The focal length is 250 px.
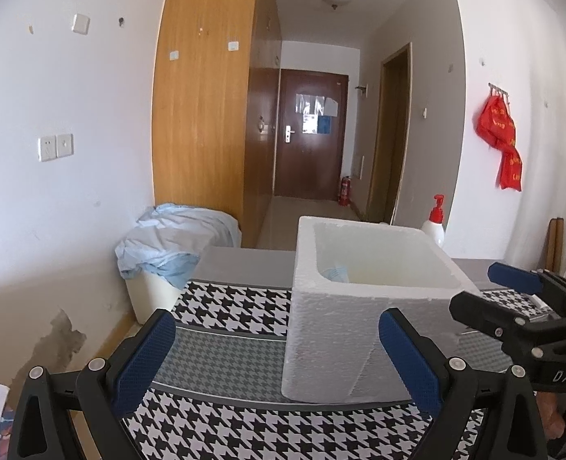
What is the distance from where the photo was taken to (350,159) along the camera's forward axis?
378.6cm

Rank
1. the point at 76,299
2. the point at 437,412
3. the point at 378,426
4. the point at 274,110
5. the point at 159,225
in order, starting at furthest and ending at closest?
the point at 274,110
the point at 159,225
the point at 76,299
the point at 378,426
the point at 437,412

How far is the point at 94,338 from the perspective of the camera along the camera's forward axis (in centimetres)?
86.8

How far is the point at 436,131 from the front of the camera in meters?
1.45

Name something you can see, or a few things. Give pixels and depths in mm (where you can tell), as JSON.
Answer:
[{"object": "box", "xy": [327, 341], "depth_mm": 196}, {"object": "mask", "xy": [334, 274]}]

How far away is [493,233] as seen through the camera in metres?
1.35

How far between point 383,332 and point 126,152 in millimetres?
1390

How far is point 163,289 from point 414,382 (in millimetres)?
1227

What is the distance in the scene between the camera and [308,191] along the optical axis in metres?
3.98

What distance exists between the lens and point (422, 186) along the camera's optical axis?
168.5 centimetres

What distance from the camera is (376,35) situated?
2.40 metres

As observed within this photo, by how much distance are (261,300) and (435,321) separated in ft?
0.98

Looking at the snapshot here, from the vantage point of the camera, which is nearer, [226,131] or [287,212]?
[226,131]

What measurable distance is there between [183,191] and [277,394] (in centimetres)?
141.4

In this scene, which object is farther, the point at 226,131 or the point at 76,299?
the point at 226,131

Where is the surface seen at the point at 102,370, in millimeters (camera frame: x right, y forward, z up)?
(-60, 58, -46)

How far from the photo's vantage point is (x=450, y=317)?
18.0cm

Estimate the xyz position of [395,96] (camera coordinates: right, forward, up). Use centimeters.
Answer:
(127.4, 237.3, 151.4)
